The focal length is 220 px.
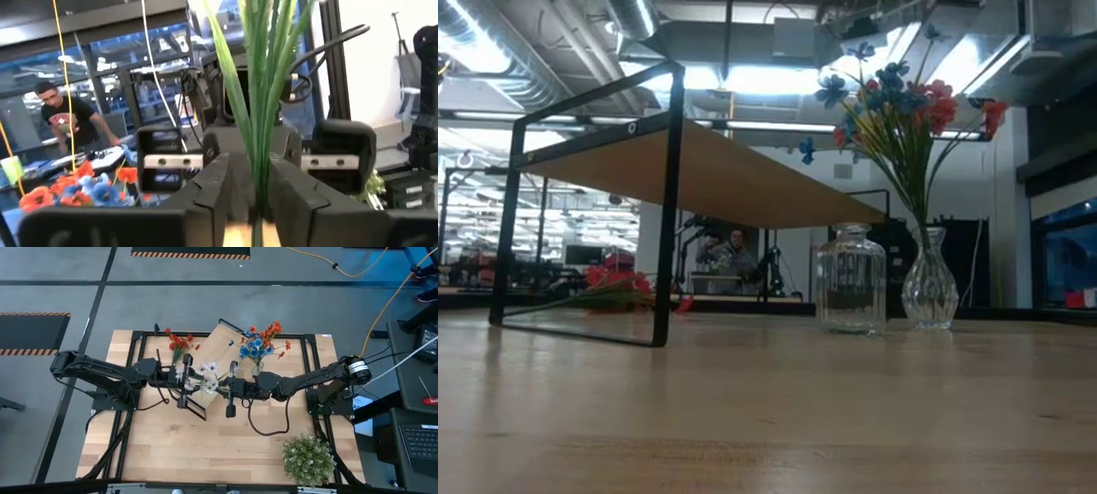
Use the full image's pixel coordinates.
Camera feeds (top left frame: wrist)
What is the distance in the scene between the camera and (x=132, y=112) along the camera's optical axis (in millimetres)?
1032

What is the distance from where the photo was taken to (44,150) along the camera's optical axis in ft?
10.037

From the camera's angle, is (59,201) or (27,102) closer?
(59,201)

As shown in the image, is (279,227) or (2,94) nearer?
(279,227)

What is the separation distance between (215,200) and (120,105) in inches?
138.09

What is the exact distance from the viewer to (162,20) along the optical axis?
2.976m

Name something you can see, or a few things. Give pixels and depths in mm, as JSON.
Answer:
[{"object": "stems", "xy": [261, 137], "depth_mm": 102}]

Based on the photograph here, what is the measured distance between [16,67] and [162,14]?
213.3 cm

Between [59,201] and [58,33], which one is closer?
[59,201]

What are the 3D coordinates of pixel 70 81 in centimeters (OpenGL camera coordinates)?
(-213.4, 61.5, -310.3)

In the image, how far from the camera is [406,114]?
2361 mm

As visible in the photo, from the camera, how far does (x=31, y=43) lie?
2969 millimetres

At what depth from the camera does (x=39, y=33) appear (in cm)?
286.0

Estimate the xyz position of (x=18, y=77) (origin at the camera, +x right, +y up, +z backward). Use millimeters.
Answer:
(-2781, 654, -3014)

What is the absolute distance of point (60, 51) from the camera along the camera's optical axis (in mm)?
3023

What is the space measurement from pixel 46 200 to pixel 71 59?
3504 millimetres

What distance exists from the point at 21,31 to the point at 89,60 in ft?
2.745

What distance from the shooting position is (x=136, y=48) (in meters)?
3.094
